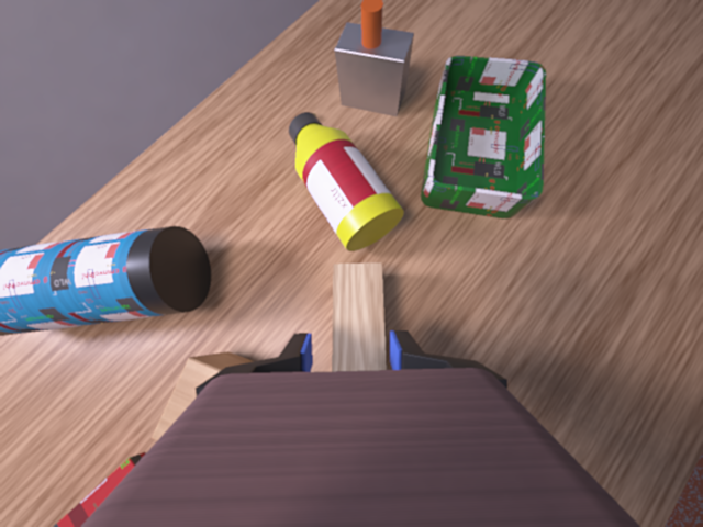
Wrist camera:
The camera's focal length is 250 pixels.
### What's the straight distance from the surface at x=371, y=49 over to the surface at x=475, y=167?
13 cm

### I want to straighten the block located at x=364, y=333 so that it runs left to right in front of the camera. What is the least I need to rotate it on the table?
90 degrees

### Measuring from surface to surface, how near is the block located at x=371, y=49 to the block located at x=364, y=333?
17 cm

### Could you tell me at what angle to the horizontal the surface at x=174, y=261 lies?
90 degrees

